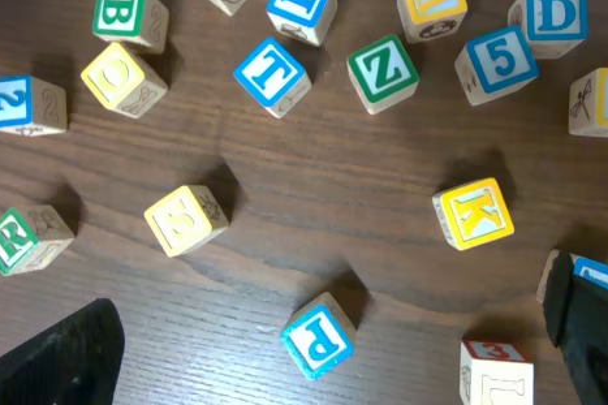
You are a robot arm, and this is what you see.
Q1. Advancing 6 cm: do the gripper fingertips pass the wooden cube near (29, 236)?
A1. no

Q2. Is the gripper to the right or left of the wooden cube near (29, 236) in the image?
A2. right

